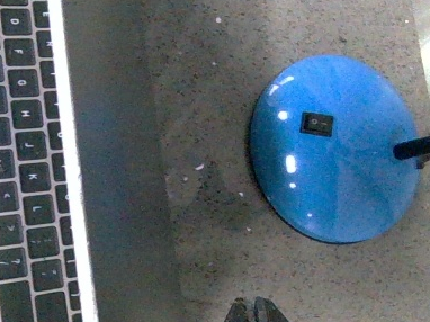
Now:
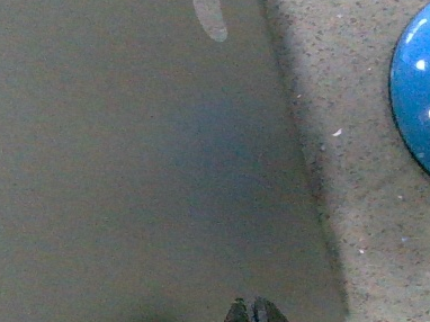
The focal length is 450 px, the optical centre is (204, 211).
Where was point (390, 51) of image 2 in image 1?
[253, 101]
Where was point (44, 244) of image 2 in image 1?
moved
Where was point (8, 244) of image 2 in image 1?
moved
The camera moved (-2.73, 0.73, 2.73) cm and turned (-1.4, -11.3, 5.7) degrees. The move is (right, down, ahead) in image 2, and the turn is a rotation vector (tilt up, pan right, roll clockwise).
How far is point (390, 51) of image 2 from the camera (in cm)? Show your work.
Same point in image 1: (253, 101)
Lens distortion: small
Corrected for the turn = (253, 101) rotated by (1.4, 11.3, -5.7) degrees = (334, 76)
Shift in x = 334 - 390 = -56 px
Pixels from centre = 334 - 204 = 130 px
Depth = (focal length × move right - pixels from centre × move ahead) / shift = (450 × (-2.73) - 130 × 2.73) / (-56) = (-1228.5 - 354.9) / (-56) = -1583.4 / (-56) = 28.3 cm
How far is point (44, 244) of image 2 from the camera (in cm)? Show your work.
Same point in image 1: it moved, so can't triangulate
Depth by eye ≈ 8.3 cm
